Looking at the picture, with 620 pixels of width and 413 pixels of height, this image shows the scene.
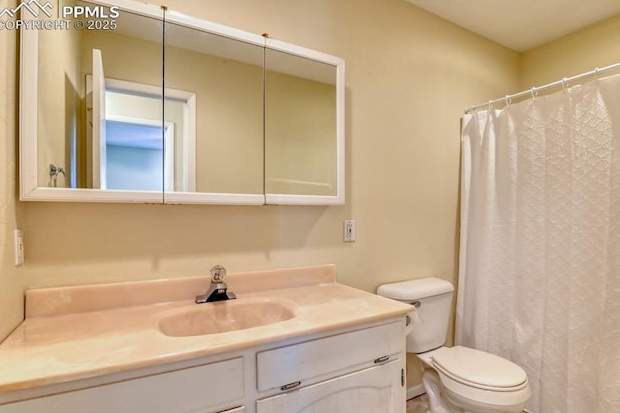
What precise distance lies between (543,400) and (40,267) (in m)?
2.47

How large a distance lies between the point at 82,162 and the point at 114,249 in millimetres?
331

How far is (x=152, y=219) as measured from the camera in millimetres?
1251

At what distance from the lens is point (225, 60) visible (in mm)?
1361

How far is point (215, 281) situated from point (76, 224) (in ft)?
1.74

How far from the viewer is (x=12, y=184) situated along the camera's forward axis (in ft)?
3.14

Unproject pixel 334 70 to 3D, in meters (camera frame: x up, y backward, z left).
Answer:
(0.69, -1.59, -0.12)

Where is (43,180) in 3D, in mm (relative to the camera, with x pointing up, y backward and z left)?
(83, -1020, 855)

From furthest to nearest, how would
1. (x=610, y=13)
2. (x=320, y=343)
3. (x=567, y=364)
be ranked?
(x=610, y=13) > (x=567, y=364) > (x=320, y=343)

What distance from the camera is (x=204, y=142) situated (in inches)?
52.1

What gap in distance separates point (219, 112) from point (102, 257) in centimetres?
73

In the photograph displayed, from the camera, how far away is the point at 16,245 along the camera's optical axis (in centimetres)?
96

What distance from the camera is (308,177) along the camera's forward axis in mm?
1545

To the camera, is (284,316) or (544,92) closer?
(284,316)

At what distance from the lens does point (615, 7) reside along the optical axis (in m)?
1.95

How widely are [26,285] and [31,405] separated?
1.73 feet

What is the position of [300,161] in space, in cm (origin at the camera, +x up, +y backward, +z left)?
(22, -153, 5)

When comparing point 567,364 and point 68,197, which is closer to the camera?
point 68,197

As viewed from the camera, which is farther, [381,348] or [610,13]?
[610,13]

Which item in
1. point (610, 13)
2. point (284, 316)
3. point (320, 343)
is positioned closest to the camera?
point (320, 343)

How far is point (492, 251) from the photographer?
1929 mm

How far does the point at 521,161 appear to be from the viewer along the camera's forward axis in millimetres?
1822

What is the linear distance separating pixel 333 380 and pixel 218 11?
154cm
